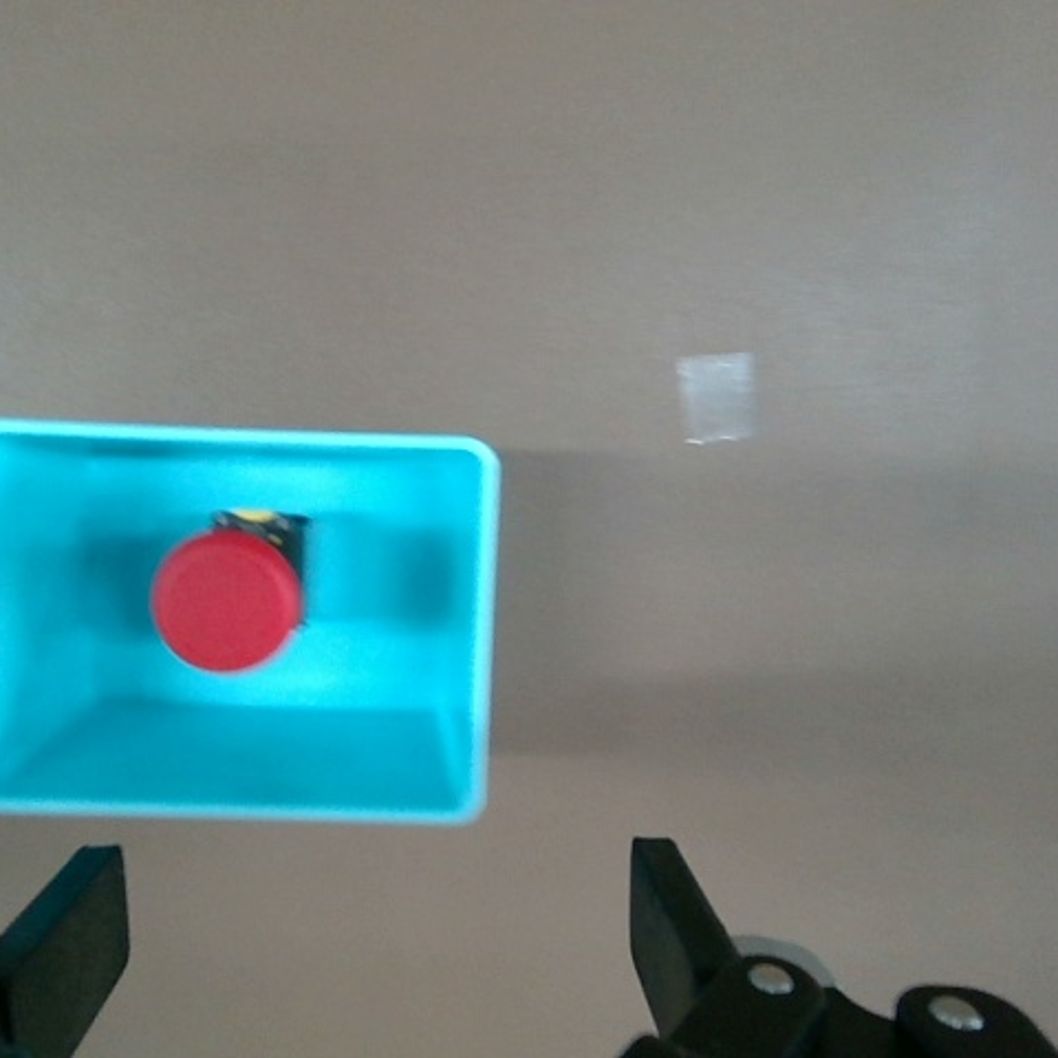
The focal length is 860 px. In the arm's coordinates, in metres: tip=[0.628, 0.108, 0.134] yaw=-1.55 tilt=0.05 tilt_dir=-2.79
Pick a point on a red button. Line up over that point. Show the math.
Red button: pixel (228, 600)
Where the gripper would land: (402, 651)
Gap right in the picture ≈ -0.045 m
Gap up in the picture ≈ 0.037 m
Picture right, in the arm's axes = (cos(yaw), sin(yaw)) = (cos(-1.55), sin(-1.55)) = (0.021, -1.000)
Picture up, in the arm's axes = (-sin(yaw), cos(yaw)) = (1.000, 0.021)
Move = gap right × picture right + gap up × picture up = -0.045 × (0.021, -1.000) + 0.037 × (1.000, 0.021) = (0.036, 0.046) m
Target = tip + move = (0.628, 0.108) + (0.036, 0.046) = (0.664, 0.154) m
Length of the move = √(0.036² + 0.046²) = 0.058 m
Lined up before moving (within 0.02 m)? 0.058 ≥ 0.02, so no
